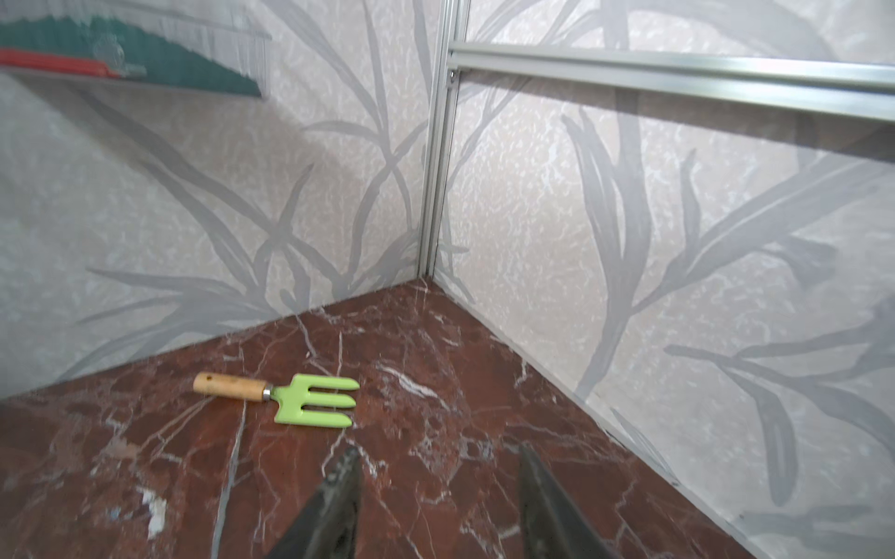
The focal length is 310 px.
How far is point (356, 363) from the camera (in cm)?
46.2
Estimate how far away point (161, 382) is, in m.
0.40
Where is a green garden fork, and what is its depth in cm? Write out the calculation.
Position in the image: (293, 397)
Edges: (195, 391), (355, 403)
Size in the image = sqrt((355 - 195)^2 + (403 - 391)^2) = 160 px
True size ≈ 18.8 cm
Depth = focal length * true size / size in the image = 310 * 18.8 / 160 = 36.4 cm
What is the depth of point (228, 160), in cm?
42.3
